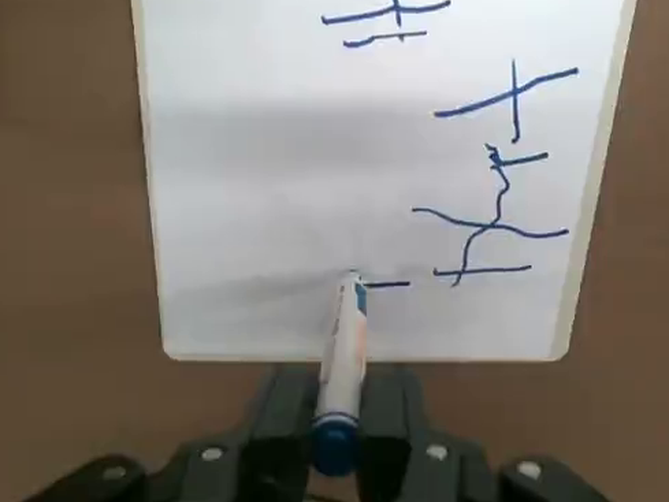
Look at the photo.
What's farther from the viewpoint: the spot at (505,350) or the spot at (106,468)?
spot at (505,350)
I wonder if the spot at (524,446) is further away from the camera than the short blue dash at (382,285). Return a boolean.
true
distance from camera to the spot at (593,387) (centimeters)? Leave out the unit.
30.3
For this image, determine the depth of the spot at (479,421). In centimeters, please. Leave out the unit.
31.2
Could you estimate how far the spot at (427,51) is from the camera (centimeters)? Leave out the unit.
23.1
